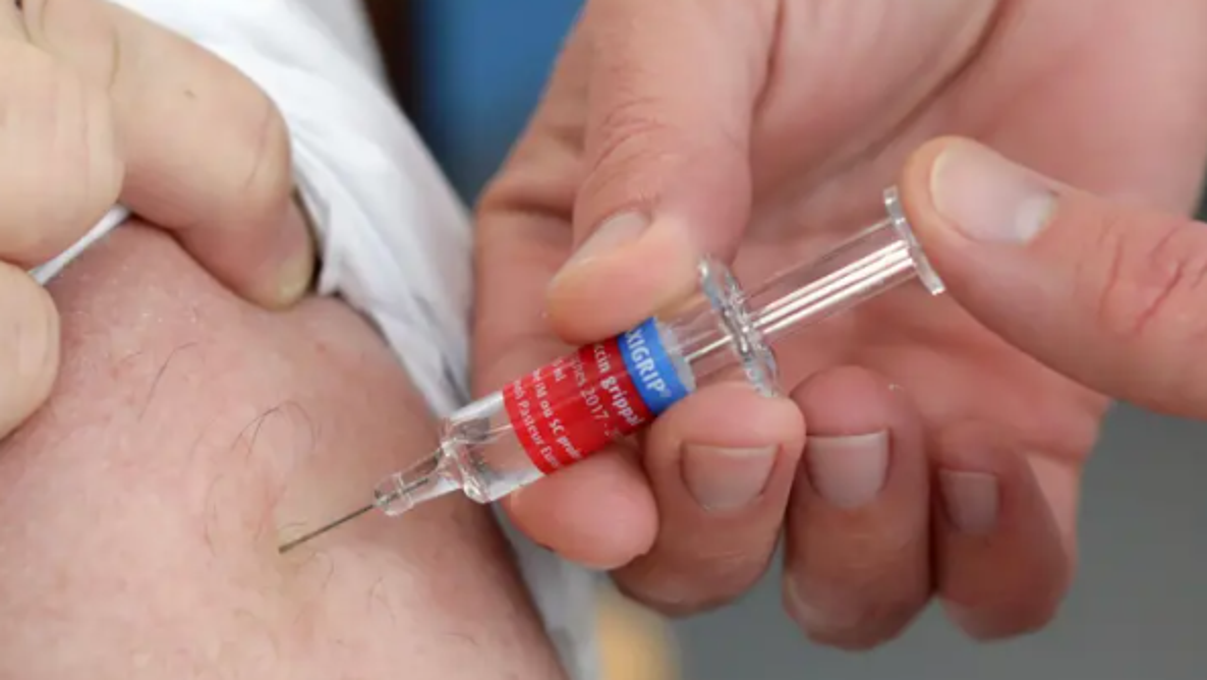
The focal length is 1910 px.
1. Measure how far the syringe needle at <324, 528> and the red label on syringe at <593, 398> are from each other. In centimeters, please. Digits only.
3.6
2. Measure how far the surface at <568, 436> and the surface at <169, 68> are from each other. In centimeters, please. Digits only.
6.5
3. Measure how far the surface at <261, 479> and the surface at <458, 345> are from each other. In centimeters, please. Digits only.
5.0
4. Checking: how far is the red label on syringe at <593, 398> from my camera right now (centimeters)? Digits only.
22.3
